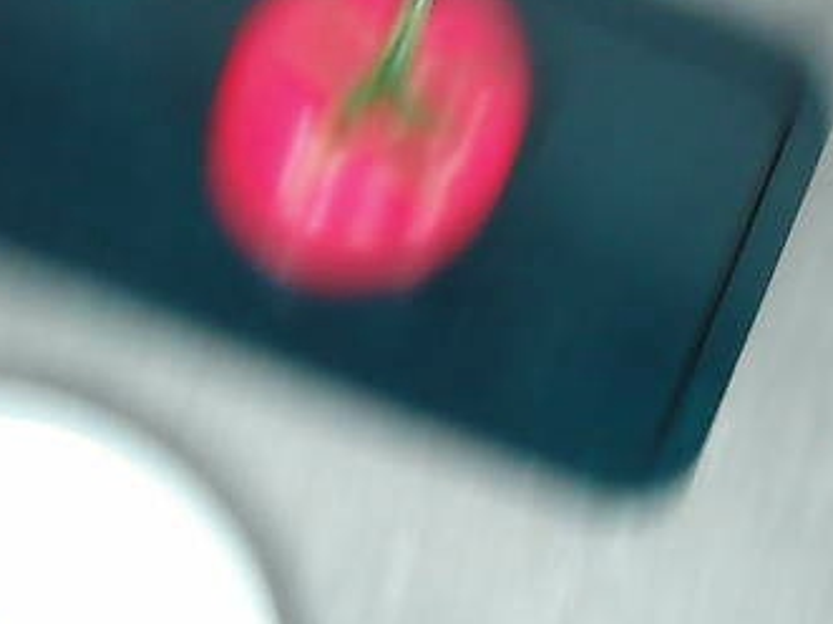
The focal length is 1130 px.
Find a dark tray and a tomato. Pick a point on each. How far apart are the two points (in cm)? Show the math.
Dark tray: pixel (28, 99), depth ≈ 32.8 cm
Tomato: pixel (371, 106), depth ≈ 27.5 cm
Difference in the image plane ≈ 10.3 cm
Depth difference = 32.8 − 27.5 = 5.3 cm
Distance = √(difference in the image plane² + depth difference²) = √(10.3² + 5.3²) = 11.6 cm
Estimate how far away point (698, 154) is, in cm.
34.9
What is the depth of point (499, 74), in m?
0.289
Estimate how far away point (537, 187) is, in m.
0.344
